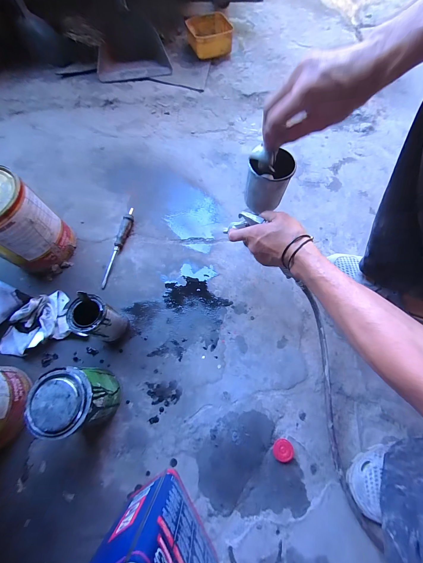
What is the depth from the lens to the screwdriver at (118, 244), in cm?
63.7
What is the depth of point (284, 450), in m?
0.460
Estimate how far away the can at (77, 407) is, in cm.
44.3
